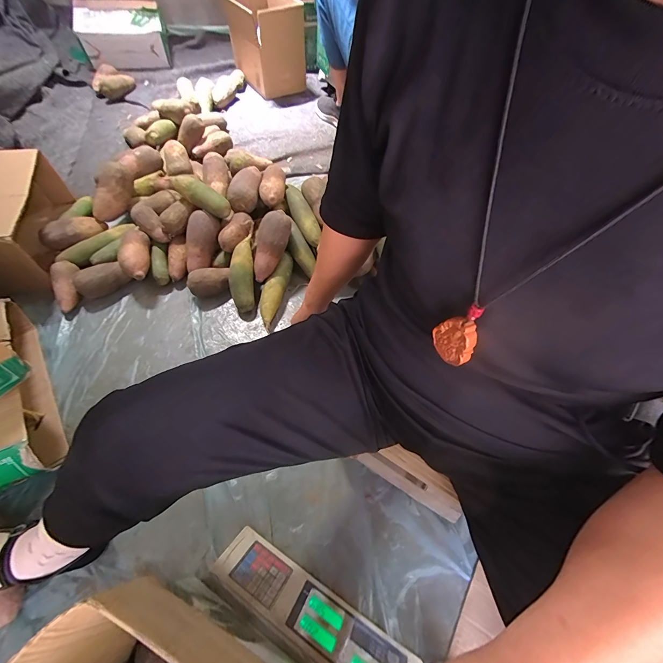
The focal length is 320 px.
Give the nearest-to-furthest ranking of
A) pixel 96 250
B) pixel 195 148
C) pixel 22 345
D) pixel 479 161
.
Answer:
1. pixel 479 161
2. pixel 22 345
3. pixel 96 250
4. pixel 195 148

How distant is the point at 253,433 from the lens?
0.316 m

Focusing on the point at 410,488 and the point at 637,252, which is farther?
the point at 410,488

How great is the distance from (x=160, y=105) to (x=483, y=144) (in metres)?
1.455

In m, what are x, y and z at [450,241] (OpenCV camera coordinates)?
(0.079, -0.059, 0.210)

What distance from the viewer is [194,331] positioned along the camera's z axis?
2.570 feet

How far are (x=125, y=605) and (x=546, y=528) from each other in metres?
0.361

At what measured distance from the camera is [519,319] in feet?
0.673

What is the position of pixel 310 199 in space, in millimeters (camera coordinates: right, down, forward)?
(-58, -363, 872)

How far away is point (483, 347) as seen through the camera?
241mm

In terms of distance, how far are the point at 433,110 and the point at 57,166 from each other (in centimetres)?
146.2

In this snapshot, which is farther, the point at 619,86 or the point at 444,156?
the point at 444,156

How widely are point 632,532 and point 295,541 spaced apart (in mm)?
490

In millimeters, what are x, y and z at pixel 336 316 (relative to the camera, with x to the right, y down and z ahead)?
(6, -19, 412)

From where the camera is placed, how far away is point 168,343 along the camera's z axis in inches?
30.16

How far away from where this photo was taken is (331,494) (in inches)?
23.77

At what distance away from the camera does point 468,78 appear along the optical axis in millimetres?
165

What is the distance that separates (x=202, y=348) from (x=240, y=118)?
43.92 inches

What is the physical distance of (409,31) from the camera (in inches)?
7.18

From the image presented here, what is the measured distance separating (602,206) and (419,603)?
62.7cm

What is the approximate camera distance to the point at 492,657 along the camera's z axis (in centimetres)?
20.7

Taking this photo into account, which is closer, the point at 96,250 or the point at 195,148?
the point at 96,250

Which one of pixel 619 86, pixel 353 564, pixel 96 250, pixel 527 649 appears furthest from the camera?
pixel 96 250
